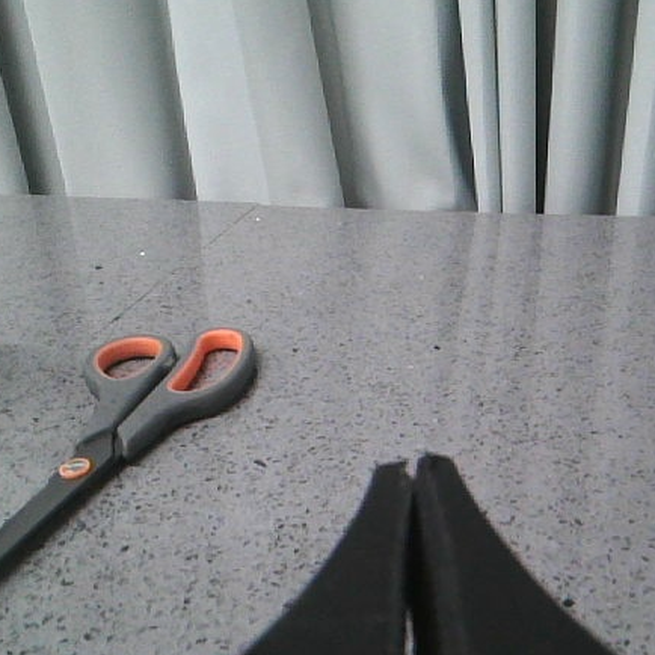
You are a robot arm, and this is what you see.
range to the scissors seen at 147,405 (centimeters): 30.5
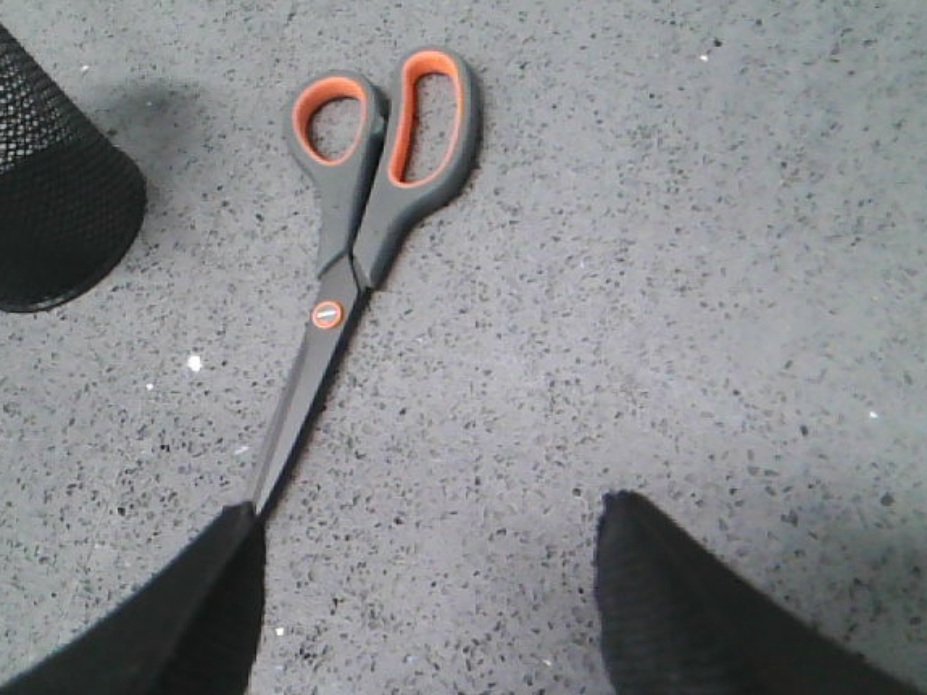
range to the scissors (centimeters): 28.5
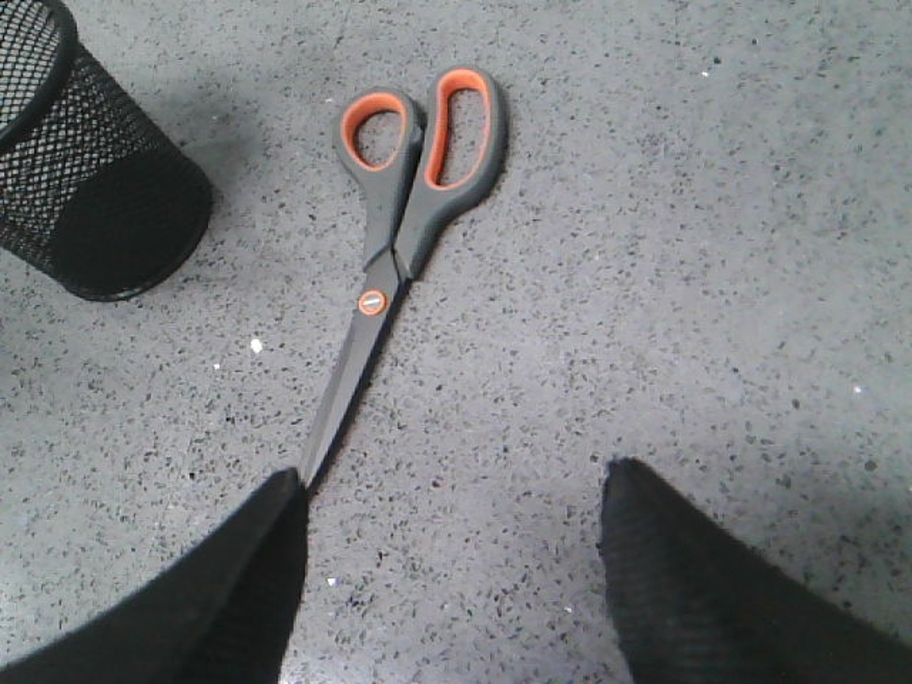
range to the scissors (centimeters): 28.6
